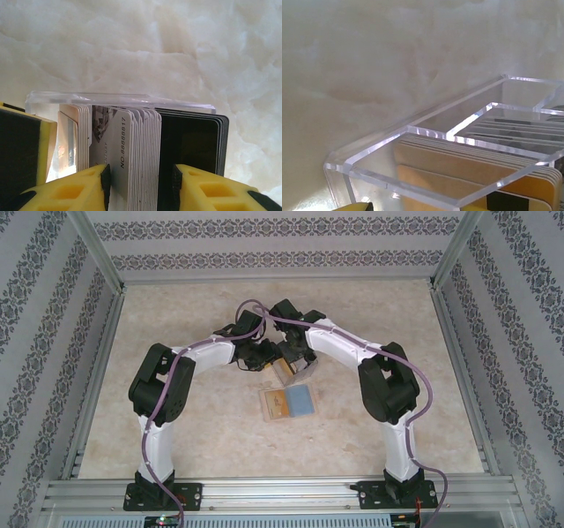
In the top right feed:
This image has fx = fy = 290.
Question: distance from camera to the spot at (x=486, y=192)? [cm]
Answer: 8.7 cm.

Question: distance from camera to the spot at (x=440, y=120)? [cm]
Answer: 12.5 cm.

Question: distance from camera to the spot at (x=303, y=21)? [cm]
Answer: 8.1 cm.

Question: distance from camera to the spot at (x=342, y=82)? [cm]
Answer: 9.3 cm.

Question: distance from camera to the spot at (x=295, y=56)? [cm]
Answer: 8.2 cm.

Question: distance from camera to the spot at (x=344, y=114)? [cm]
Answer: 9.7 cm.

